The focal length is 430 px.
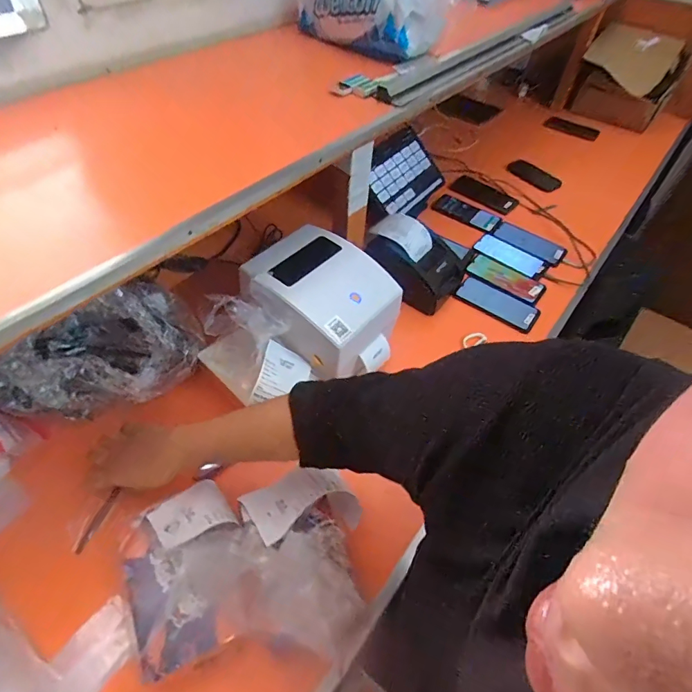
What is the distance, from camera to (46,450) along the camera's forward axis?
597 mm

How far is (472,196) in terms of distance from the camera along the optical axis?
1156 millimetres

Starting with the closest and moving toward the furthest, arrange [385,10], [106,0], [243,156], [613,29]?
1. [106,0]
2. [385,10]
3. [243,156]
4. [613,29]

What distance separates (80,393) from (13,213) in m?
0.314

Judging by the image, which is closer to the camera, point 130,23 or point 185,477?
point 185,477

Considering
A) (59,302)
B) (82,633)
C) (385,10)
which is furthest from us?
(385,10)

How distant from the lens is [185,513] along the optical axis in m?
0.522

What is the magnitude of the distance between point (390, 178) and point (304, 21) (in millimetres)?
365

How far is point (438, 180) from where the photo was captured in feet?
3.765

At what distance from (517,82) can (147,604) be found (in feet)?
6.268

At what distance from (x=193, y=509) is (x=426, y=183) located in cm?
94.1

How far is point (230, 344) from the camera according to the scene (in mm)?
684

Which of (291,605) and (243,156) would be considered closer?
(291,605)

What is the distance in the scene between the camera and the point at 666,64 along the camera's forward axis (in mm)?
1697

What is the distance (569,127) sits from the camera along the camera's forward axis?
1.475 metres

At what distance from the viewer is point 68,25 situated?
2.178 ft

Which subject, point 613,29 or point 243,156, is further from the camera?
point 613,29

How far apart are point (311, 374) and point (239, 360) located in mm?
115

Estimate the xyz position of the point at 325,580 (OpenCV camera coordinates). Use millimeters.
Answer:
(-23, 260, 474)

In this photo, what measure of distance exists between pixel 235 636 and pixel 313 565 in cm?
10.9

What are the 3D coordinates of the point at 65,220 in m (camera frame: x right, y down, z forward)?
(-0.460, -0.206, 0.701)

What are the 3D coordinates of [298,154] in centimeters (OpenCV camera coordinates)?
(-10.9, -44.1, 98.5)

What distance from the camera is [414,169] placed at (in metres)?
1.068
